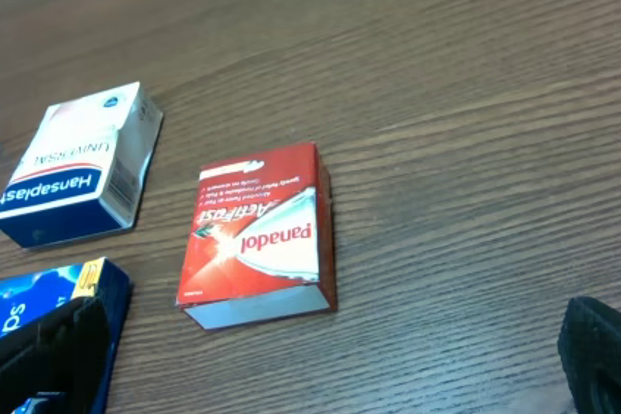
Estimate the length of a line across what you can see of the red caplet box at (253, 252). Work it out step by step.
Actual size ≈ 8.8 cm
Opposite edges: (246, 156), (258, 320)
Apparent size = √((258 - 246)² + (320 - 156)²) = 164 px
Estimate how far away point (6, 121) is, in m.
0.423
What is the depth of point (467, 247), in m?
0.235
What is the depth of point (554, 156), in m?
0.256
